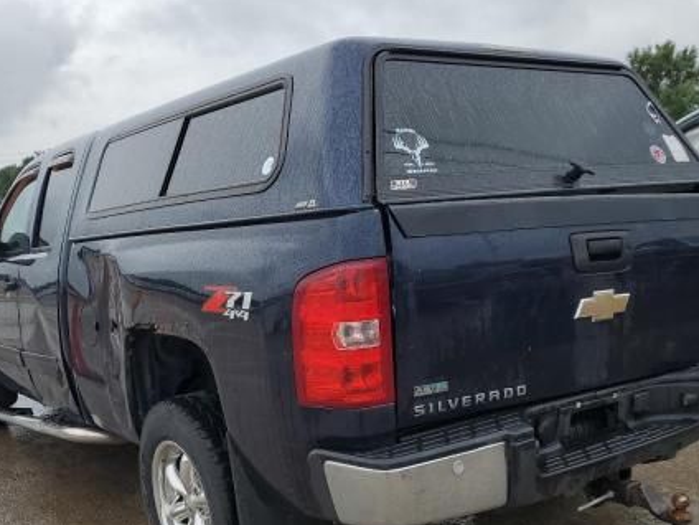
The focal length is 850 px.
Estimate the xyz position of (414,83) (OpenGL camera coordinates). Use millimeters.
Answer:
(218, 599, -2901)

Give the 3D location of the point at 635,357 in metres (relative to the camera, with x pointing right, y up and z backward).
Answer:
(0.98, -0.33, -2.94)

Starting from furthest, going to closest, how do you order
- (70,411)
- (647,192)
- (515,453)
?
(70,411) → (647,192) → (515,453)

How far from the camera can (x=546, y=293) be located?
268 centimetres

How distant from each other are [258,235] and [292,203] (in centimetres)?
17

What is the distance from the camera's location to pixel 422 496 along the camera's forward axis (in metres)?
2.36

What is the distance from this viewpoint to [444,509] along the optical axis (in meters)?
2.41

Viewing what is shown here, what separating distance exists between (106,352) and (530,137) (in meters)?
1.98

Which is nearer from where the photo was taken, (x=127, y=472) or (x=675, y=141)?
(x=675, y=141)

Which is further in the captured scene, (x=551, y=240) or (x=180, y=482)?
(x=180, y=482)

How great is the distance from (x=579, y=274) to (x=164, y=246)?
151 centimetres

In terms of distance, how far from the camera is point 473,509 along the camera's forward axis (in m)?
2.48

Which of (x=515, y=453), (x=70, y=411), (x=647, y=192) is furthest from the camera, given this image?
(x=70, y=411)

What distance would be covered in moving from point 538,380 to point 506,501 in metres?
0.40

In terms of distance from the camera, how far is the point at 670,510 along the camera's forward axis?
305cm

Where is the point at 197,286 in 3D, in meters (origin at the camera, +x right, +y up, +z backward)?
(-0.52, -0.08, -2.89)

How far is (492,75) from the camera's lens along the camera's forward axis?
3160 mm

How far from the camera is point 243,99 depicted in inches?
126

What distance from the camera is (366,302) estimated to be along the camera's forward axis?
2.38 metres

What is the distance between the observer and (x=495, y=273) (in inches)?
101

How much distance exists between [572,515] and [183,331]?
205 centimetres

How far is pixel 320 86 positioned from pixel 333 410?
1028mm
